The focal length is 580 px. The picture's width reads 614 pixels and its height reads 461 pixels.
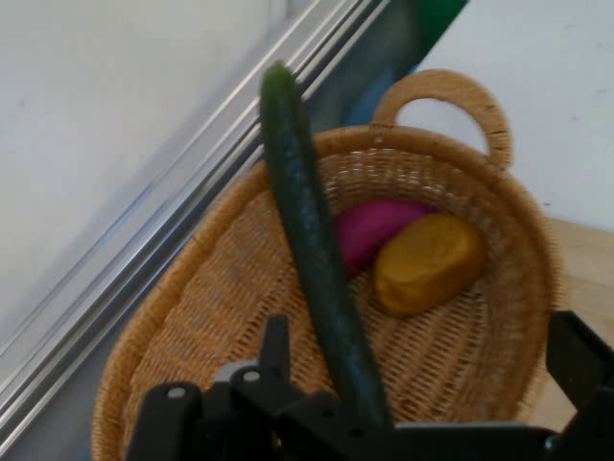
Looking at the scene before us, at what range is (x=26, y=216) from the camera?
51.4 cm

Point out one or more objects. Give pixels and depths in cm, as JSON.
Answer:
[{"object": "magenta vegetable", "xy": [370, 230], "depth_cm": 45.0}, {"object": "long green cucumber", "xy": [312, 260], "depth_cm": 41.4}, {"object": "woven basket", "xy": [536, 253], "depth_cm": 40.2}]

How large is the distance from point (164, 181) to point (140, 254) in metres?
0.083

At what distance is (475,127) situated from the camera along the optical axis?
547 millimetres

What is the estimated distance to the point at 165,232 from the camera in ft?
1.917

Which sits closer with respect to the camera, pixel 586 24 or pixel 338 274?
pixel 338 274

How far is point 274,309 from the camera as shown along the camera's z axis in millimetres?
482

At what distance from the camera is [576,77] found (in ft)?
1.801

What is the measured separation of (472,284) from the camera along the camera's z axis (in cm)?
44.7

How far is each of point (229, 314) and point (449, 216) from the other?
0.193 metres

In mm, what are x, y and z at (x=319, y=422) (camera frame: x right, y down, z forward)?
(2, 35, 106)

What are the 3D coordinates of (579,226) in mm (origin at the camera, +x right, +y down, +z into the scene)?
(216, -3, 464)

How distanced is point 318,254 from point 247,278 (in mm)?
96

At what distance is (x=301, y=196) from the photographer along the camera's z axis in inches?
16.50

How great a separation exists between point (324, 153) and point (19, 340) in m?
0.324

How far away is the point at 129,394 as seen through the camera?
425mm

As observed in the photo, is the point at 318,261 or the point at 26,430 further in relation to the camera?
the point at 26,430

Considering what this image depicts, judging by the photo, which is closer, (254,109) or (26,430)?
(26,430)
